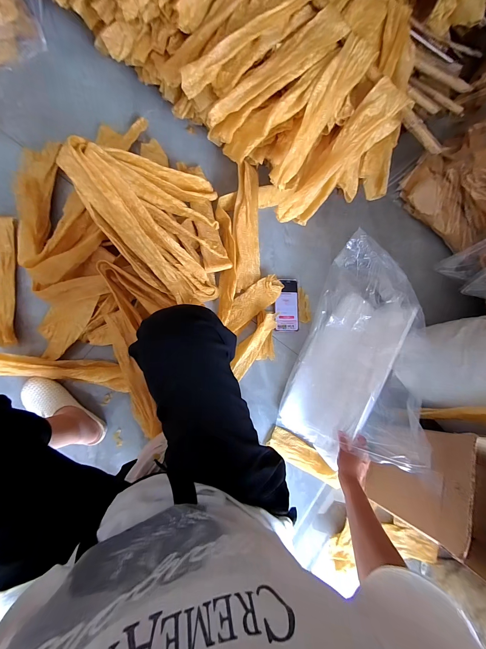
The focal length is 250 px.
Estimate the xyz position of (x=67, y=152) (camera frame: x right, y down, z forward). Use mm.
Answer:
(-305, -300, 437)

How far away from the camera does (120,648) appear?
0.536ft

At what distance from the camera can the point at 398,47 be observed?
0.573 meters

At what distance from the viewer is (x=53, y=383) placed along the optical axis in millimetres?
668

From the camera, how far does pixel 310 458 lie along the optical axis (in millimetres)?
723

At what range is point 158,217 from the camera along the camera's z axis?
1.907 feet

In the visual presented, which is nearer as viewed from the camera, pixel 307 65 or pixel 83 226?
pixel 307 65

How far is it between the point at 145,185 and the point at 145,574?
620mm

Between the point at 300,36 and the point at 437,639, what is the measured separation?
910 mm

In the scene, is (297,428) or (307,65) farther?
(297,428)

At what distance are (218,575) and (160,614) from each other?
0.154ft

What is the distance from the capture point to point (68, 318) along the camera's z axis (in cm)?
65.3

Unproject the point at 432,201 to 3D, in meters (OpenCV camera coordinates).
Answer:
(0.592, -0.383, 0.781)

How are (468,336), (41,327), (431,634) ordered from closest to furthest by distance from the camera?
1. (431,634)
2. (468,336)
3. (41,327)

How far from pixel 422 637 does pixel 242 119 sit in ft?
2.496

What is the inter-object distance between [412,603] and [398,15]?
1.067 metres

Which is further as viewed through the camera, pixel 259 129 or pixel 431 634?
pixel 259 129

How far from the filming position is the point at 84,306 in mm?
645

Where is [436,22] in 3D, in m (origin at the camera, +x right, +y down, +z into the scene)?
(0.478, -0.747, 0.621)

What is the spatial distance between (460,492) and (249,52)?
94.1 centimetres

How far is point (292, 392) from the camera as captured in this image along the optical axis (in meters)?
0.743

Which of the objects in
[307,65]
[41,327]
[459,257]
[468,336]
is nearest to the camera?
[307,65]

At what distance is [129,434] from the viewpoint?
0.702m
